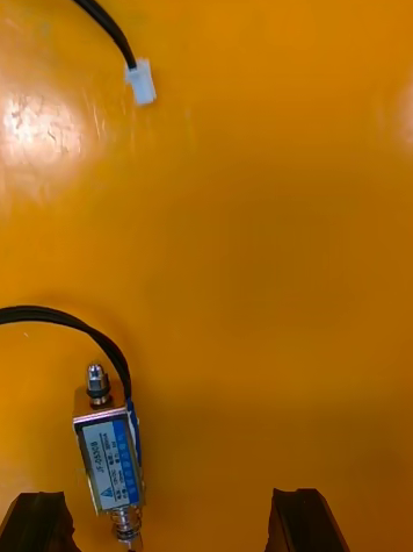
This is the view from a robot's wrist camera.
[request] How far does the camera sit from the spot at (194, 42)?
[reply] About 106 mm from the camera.
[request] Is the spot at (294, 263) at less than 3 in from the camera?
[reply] No.
